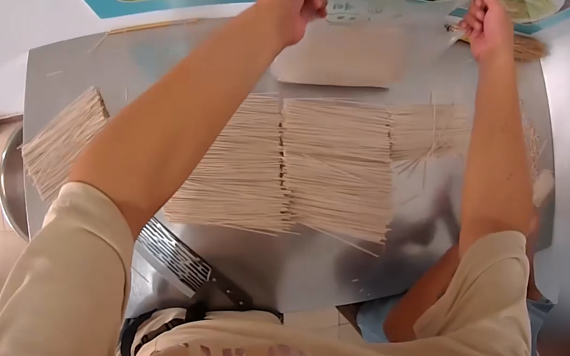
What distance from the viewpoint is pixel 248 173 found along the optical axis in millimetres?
685

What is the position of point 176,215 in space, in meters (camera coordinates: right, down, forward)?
(-0.233, 0.084, 0.682)

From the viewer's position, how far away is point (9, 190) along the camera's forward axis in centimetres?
111.7

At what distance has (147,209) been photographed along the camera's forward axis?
260mm

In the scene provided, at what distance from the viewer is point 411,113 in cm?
75.4

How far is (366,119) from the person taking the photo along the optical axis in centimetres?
73.3

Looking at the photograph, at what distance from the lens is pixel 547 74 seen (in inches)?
32.02

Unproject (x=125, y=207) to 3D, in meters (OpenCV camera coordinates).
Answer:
(-0.124, 0.024, 0.236)

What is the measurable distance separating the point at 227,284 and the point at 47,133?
1.794 feet

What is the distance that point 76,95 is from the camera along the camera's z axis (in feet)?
2.14

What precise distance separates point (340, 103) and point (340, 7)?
9.72 inches

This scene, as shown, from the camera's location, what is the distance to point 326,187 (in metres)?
0.72

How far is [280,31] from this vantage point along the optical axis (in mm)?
312

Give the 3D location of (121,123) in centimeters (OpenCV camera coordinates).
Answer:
(-13.0, -4.3, 23.7)
